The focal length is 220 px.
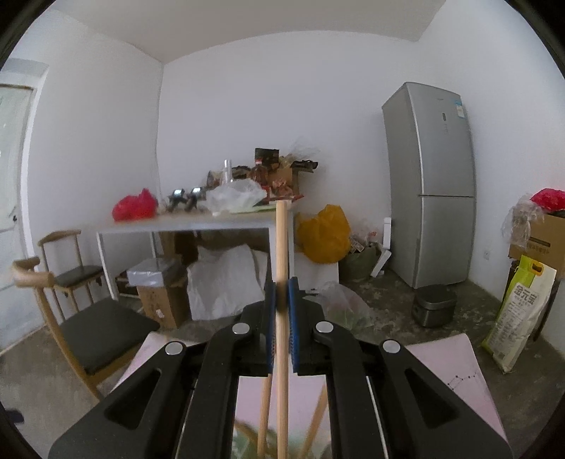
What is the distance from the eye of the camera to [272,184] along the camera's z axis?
164.2 centimetres

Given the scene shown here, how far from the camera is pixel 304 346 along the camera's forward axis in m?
0.074

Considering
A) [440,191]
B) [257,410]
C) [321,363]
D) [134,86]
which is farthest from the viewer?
[134,86]

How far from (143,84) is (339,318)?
3.049 metres

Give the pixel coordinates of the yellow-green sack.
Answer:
[519, 318]

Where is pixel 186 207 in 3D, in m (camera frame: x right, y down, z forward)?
(-0.582, -0.159, 1.262)

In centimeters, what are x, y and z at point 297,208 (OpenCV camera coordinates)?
(16.5, -22.7, 200.9)

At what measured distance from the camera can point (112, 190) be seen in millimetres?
1592

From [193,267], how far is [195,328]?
1.306 ft

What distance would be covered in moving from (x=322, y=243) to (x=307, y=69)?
1.768 meters

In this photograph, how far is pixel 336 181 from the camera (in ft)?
6.308

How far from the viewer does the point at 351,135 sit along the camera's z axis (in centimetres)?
183.1

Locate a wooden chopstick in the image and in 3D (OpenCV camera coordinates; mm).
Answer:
(281, 268), at (1, 21, 126)

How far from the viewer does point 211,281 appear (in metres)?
1.360

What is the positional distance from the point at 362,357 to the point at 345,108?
7.262ft

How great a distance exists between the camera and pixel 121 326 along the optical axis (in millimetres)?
540

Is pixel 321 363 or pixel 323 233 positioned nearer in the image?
pixel 321 363

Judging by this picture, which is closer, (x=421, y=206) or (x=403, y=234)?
(x=421, y=206)

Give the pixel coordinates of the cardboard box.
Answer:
(544, 244)

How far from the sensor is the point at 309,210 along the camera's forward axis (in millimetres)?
1994

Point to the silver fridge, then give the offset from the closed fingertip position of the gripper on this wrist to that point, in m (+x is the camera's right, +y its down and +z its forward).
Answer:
[431, 184], offset (1.098, -0.393, 1.139)
